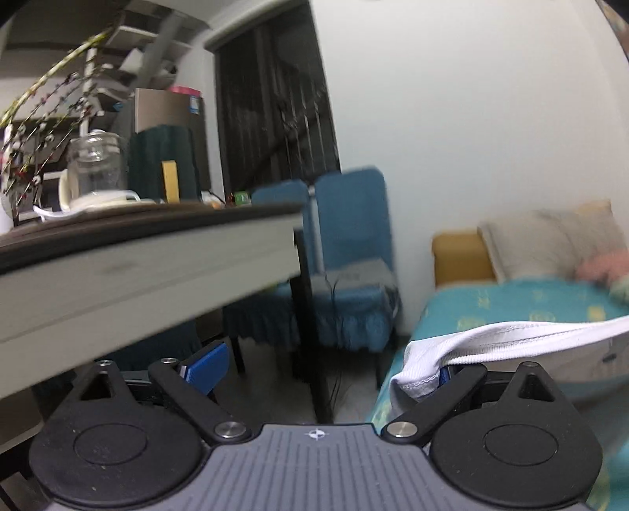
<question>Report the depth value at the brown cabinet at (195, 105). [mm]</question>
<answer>1652 mm.</answer>
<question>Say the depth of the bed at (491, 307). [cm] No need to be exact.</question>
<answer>75 cm.</answer>
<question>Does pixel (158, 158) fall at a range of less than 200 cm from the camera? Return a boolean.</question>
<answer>True</answer>
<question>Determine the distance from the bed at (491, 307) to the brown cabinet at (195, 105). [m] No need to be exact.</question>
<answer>2.06 m.</answer>
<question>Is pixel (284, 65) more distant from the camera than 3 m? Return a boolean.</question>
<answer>False</answer>
